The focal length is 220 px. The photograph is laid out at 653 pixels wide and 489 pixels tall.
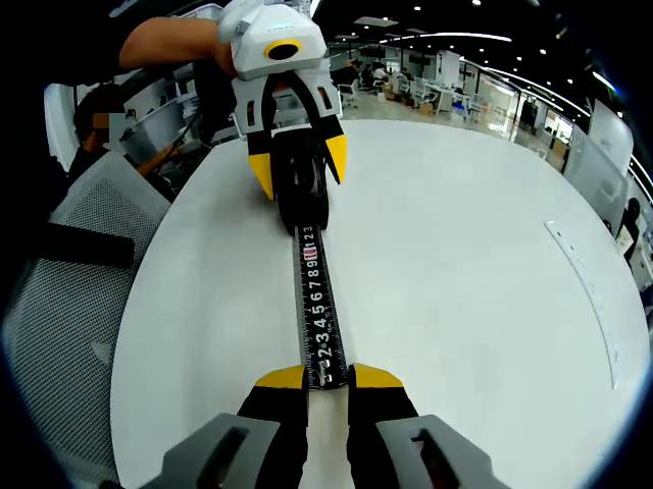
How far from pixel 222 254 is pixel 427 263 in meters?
0.202

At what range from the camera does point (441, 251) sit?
0.191 m

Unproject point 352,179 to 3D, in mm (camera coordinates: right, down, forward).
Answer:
(31, -106, 274)

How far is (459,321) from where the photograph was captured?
0.482 feet

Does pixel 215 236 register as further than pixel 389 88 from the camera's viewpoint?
No

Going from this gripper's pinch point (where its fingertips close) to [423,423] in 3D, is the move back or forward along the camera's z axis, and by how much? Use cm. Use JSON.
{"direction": "back", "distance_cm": 7.6}

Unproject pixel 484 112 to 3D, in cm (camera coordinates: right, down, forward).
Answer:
(345.7, -329.0, 303.8)

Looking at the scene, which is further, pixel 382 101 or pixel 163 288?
pixel 382 101

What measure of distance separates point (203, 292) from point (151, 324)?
0.074 meters

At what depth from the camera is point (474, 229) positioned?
0.207 meters

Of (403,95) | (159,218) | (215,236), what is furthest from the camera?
(403,95)

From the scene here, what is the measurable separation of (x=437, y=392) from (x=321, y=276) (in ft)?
0.398

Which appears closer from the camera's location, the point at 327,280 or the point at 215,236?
the point at 327,280

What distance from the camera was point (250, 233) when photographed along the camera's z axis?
223mm

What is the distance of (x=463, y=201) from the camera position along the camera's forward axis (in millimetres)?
239

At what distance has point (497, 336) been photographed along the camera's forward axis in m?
0.133

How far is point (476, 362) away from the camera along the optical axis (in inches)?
4.88

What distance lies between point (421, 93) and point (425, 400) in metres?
4.867

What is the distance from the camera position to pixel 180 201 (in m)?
0.292

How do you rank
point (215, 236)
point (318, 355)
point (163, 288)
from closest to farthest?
point (318, 355) → point (163, 288) → point (215, 236)

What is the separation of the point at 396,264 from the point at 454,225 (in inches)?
3.73

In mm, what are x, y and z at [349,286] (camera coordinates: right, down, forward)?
(16, 23, 175)

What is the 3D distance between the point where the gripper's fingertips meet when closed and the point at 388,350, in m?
0.041

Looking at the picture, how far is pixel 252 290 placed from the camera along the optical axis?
0.178m

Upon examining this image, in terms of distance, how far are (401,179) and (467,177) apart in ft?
0.411

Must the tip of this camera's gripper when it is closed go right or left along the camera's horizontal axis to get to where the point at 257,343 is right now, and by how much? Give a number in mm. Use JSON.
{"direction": "left", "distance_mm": 59}

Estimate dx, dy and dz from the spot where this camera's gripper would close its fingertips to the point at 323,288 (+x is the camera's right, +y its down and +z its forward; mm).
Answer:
(-8, -41, 24)
